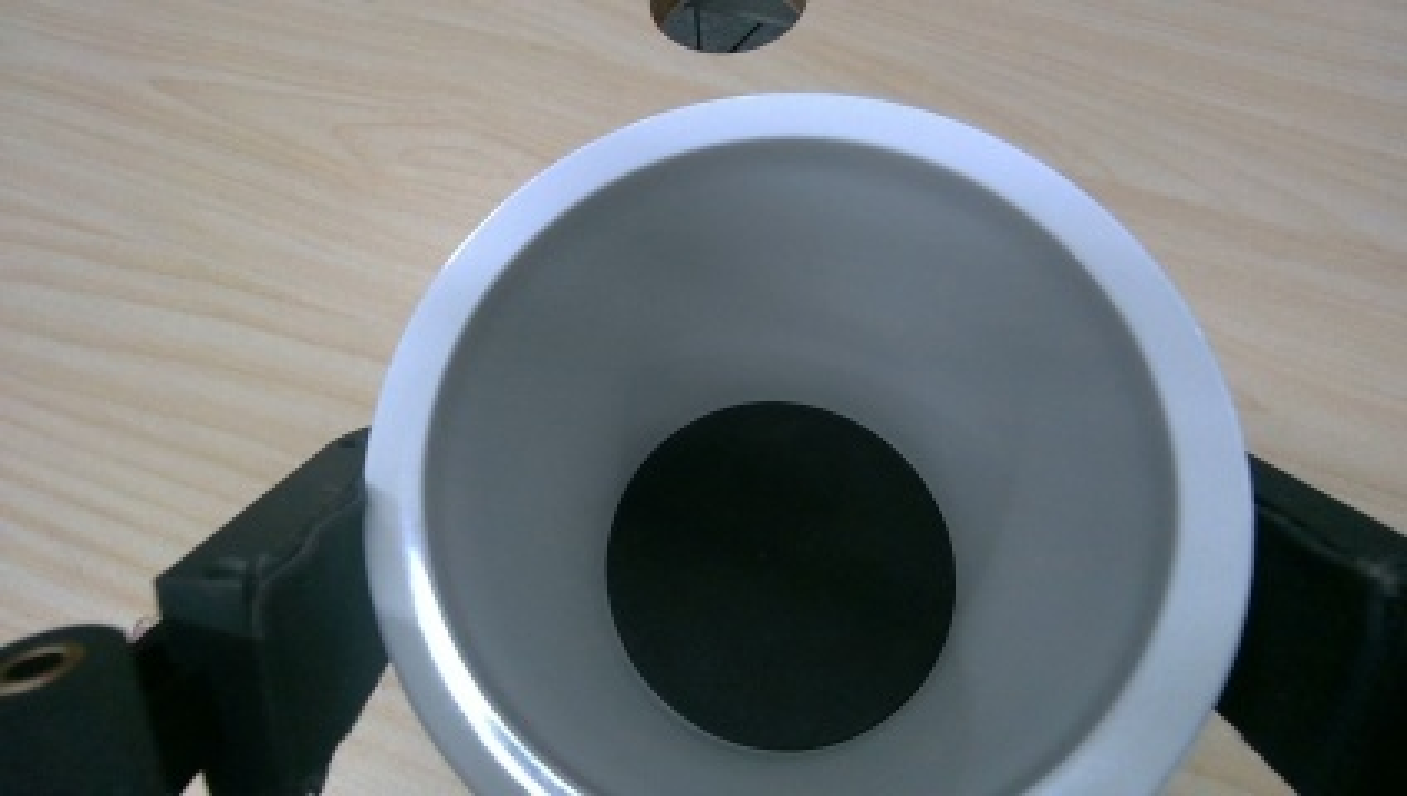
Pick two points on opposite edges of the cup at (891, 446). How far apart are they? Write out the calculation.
True size ≈ 8.3 cm
Edge pixels: (373, 446), (1242, 446)
Size in the image = 1242 - 373 = 869 px
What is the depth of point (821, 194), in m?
0.084
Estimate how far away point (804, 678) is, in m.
0.115
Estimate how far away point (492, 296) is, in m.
0.079
